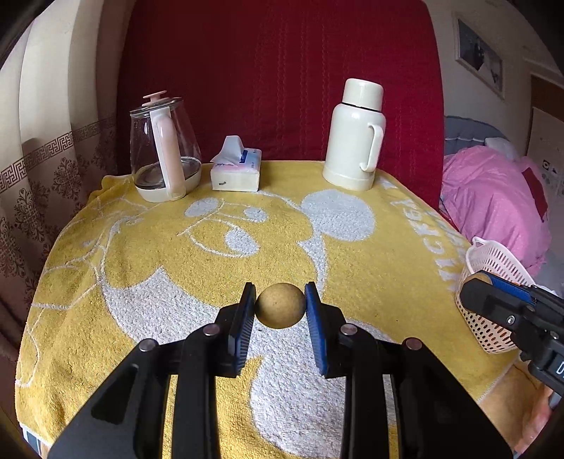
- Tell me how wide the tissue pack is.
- 9.2 cm.
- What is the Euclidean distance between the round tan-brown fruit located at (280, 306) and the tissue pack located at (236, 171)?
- 32.7 cm.
